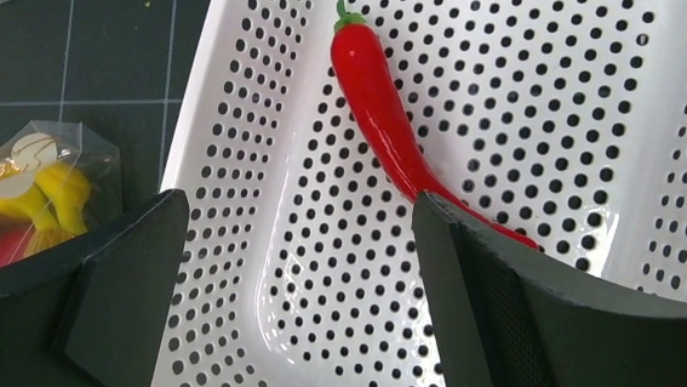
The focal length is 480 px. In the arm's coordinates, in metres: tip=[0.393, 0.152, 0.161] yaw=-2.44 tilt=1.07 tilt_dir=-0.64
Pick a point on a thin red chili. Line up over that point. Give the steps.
Thin red chili: at (360, 66)
Going straight down, the gripper lands at: (390, 209)
Gap right in the picture ≈ -0.008 m
Gap up in the picture ≈ 0.076 m
Picture right, in the arm's axes = (cos(yaw), sin(yaw)) = (cos(-2.44), sin(-2.44)) = (-0.764, -0.645)
Picture up, in the arm's axes = (-sin(yaw), cos(yaw)) = (0.645, -0.764)
Move = gap right × picture right + gap up × picture up = -0.008 × (-0.764, -0.645) + 0.076 × (0.645, -0.764) = (0.055, -0.053) m
New position = tip + move = (0.393, 0.152) + (0.055, -0.053) = (0.448, 0.099) m
Distance to move = √(0.055² + (-0.053)²) = 0.076 m
Lined up already (within 0.02 m)? 0.076 ≥ 0.02, so no
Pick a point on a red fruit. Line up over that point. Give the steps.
Red fruit: at (7, 248)
Going straight down, the gripper lands at: (390, 209)
Gap right in the picture ≈ -0.213 m
Gap up in the picture ≈ -0.026 m
Picture right, in the arm's axes = (cos(yaw), sin(yaw)) = (cos(-2.44), sin(-2.44)) = (-0.764, -0.645)
Picture up, in the arm's axes = (-sin(yaw), cos(yaw)) = (0.645, -0.764)
Move = gap right × picture right + gap up × picture up = -0.213 × (-0.764, -0.645) + (-0.026) × (0.645, -0.764) = (0.146, 0.157) m
New position = tip + move = (0.393, 0.152) + (0.146, 0.157) = (0.539, 0.309) m
Distance to move = √(0.146² + 0.157²) = 0.214 m
Lined up already (within 0.02 m)? 0.214 ≥ 0.02, so no
